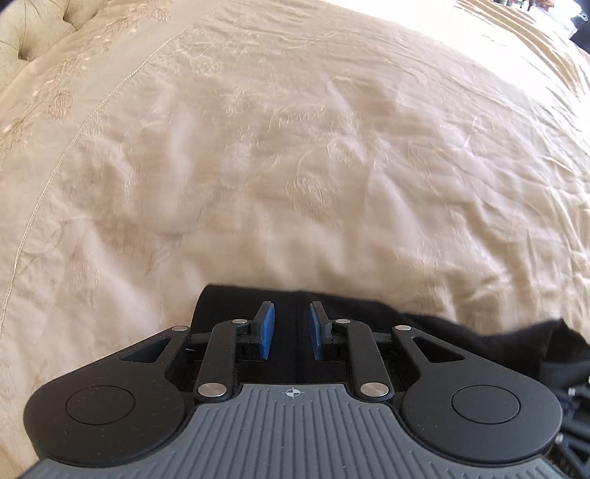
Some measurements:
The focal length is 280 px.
[request] i need the depth for point x=393, y=215
Use mm. Answer in a sentence.
[reply] From the viewpoint of this photo, point x=393, y=215 is 246 mm away.
[request] Camera-to-point x=105, y=134 range (mm)? Answer in a sentence.
[reply] Relative to the camera, point x=105, y=134 sits at a depth of 256 mm.
[request] Which would the camera see as farther away: point x=352, y=339 or point x=469, y=110? Answer in a sentence.
[reply] Out of point x=352, y=339 and point x=469, y=110, the one further from the camera is point x=469, y=110.
